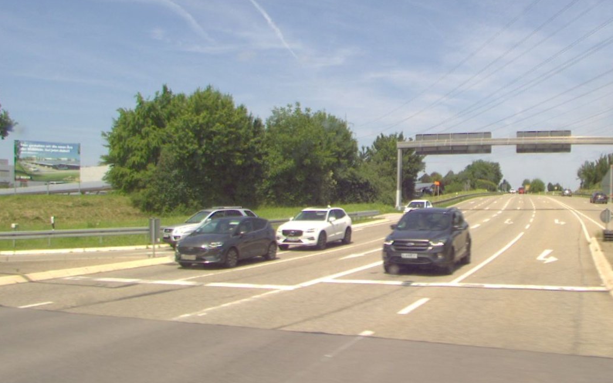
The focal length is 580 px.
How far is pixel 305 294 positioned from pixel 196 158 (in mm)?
31465

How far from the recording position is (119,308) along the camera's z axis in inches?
401

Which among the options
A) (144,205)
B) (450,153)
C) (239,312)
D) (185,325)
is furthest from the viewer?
(450,153)

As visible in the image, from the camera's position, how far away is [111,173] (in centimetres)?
4302

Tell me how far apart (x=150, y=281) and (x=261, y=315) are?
5557 millimetres

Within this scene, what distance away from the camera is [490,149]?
54701 millimetres

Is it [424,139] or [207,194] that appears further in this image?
[424,139]

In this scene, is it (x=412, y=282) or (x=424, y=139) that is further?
(x=424, y=139)

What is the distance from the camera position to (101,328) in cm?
824

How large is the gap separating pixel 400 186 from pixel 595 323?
162ft

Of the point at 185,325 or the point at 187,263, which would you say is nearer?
the point at 185,325

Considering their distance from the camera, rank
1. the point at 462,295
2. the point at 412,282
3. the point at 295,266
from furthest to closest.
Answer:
the point at 295,266
the point at 412,282
the point at 462,295

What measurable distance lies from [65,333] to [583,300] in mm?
8412

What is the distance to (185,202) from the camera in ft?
138

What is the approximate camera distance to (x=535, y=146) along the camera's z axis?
174ft

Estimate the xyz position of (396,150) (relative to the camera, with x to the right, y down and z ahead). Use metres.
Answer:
(10.19, -4.42, 64.21)

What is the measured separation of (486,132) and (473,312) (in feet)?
160

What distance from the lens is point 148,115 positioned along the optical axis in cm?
4402

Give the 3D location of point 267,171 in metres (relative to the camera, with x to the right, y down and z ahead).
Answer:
(-3.04, -1.57, 47.92)

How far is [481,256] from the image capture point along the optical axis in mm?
19167

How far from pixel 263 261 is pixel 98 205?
78.3ft

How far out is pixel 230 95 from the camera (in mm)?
47144

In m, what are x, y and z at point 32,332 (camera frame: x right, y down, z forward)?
(-3.61, 1.82, 8.10)
